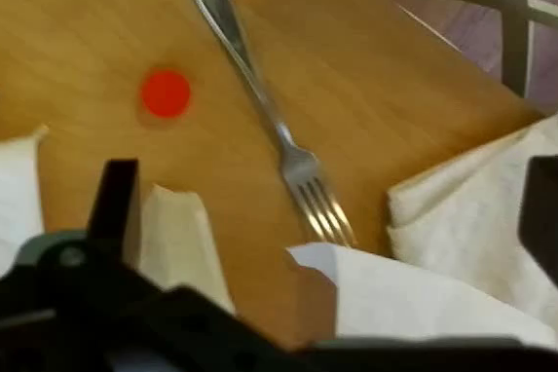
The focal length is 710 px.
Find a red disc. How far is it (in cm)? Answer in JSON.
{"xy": [164, 92], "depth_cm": 46.9}
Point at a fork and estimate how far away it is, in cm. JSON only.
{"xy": [316, 201], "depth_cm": 49.8}
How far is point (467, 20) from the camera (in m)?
1.244
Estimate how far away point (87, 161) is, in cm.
48.4
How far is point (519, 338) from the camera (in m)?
0.500
